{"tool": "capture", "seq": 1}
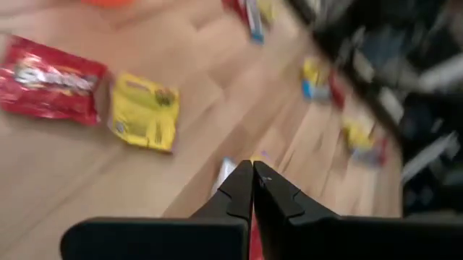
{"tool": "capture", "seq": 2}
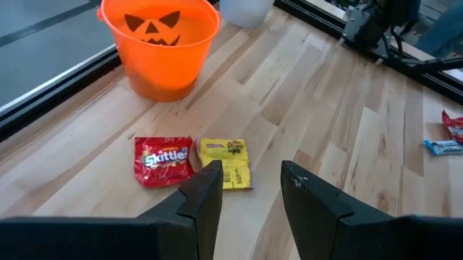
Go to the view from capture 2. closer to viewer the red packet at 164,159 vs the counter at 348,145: The red packet
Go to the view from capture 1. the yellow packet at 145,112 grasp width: 2.7 inches
